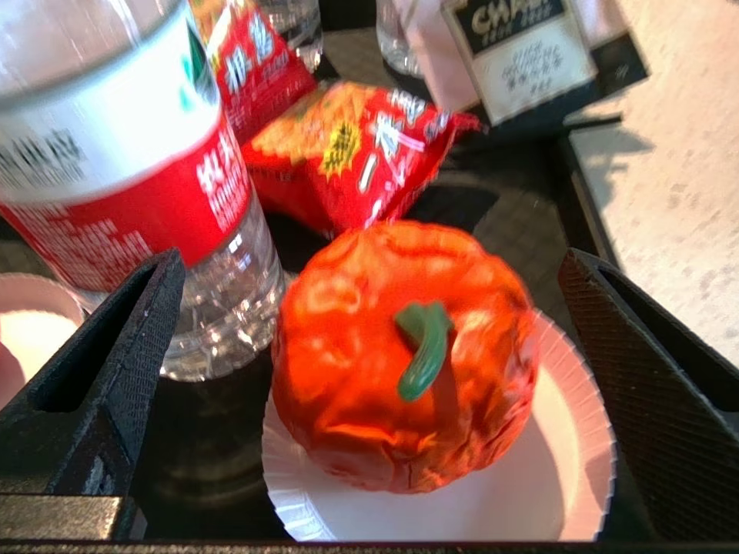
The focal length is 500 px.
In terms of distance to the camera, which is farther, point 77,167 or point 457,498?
point 457,498

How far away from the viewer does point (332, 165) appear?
0.202 metres

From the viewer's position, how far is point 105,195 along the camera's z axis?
117 millimetres

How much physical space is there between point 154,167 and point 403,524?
0.429 ft

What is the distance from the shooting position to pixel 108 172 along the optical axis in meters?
0.113

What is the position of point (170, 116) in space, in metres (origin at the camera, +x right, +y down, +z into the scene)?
(-0.048, -0.039, 0.116)

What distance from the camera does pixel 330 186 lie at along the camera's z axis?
0.200m

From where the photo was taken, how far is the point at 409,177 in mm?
216

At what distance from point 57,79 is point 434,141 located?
158mm

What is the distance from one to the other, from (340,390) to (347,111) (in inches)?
5.42

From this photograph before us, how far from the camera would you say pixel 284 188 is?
21.2 centimetres

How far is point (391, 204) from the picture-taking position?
0.212 meters

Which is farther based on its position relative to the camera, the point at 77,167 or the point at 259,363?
the point at 259,363

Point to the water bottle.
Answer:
(92,153)

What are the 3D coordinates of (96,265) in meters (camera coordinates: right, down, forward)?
(-0.077, -0.003, 0.134)

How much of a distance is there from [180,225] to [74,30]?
5.4 centimetres

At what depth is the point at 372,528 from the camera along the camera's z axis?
0.517ft
